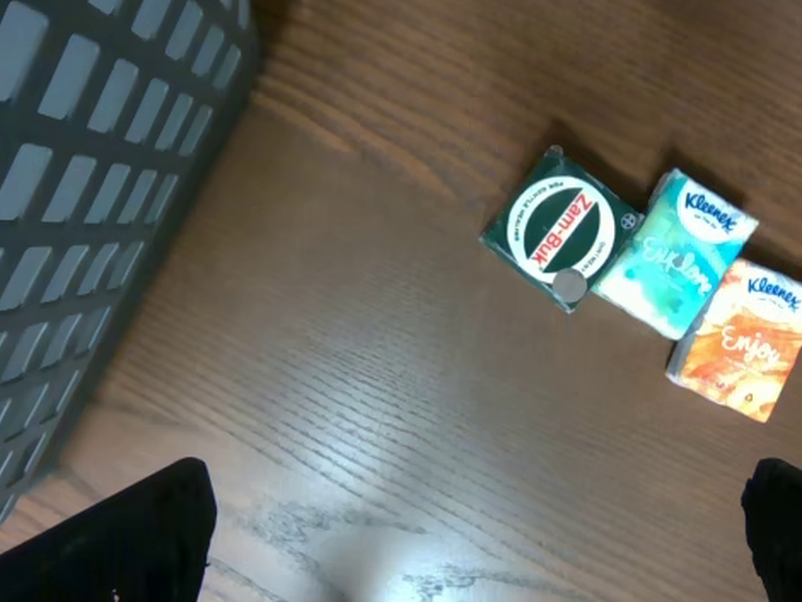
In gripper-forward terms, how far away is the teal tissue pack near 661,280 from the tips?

~7.3 in

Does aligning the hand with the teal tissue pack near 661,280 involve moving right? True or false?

true

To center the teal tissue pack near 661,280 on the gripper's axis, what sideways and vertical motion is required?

3.8 in right, 1.7 in down

